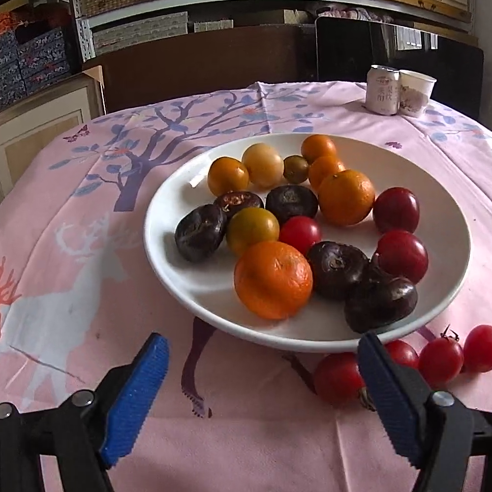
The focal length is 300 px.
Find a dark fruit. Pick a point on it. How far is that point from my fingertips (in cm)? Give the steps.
Where the fingertips would meet: at (262, 339), depth ≈ 13.1 cm
Dark fruit: at (199, 232), depth ≈ 20.0 cm
Forward = object depth - fingertip depth = 20.0 - 13.1 = 6.9 cm
Right of the fingertips ≈ -4.2 cm
Down from the fingertips ≈ -5.3 cm
Total distance = sqrt(forward^2 + right^2 + down^2) = sqrt(6.9^2 + (-4.2)^2 + (-5.3)^2) = 9.7 cm
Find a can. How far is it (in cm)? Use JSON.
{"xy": [383, 90], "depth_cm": 45.2}
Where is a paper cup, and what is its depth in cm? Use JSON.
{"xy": [415, 86], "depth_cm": 43.6}
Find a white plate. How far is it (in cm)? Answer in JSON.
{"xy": [202, 288], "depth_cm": 19.6}
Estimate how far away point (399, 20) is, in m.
1.016
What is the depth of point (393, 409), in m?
0.076
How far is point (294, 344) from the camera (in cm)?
14.0
